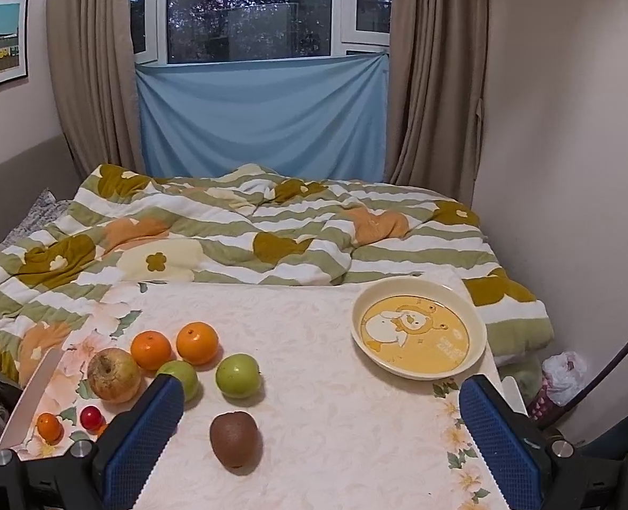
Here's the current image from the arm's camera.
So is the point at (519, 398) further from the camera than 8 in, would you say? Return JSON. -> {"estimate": true}
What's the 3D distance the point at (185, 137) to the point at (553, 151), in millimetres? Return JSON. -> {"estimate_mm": 1676}
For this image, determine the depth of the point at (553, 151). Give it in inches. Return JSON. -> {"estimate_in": 31.6}
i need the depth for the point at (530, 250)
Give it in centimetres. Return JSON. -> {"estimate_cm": 96.1}
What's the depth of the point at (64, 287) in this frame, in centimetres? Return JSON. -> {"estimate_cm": 83.7}
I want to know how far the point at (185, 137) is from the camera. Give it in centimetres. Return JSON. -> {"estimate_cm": 159.6}
